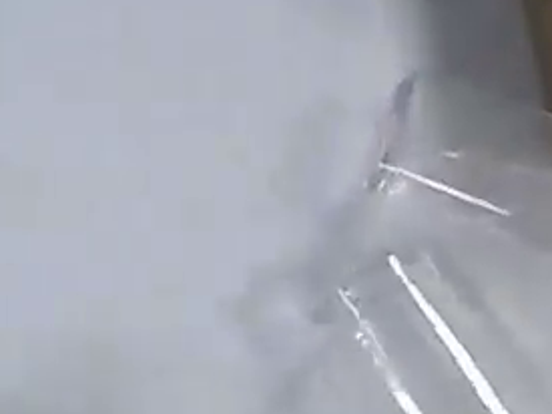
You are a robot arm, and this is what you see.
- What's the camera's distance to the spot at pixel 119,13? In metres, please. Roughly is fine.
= 0.30
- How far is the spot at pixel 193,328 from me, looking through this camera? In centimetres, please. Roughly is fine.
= 25
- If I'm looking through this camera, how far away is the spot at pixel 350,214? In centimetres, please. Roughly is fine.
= 26
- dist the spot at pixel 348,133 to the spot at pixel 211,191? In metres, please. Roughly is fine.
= 0.04
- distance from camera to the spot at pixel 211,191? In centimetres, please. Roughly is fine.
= 27
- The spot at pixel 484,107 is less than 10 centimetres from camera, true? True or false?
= false
